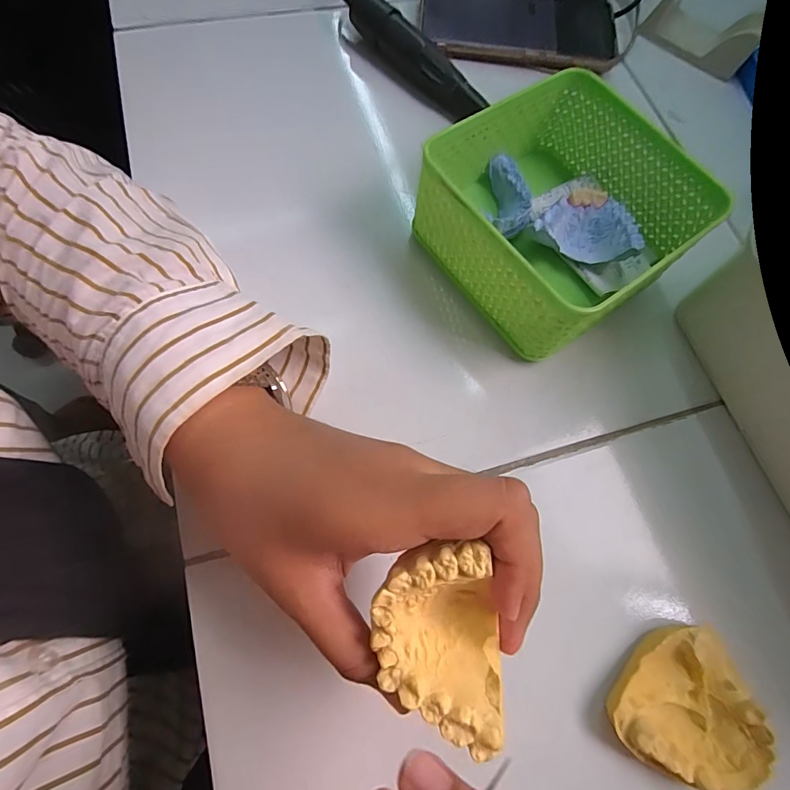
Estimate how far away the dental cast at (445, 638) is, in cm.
13.9
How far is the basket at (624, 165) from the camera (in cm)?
25.8
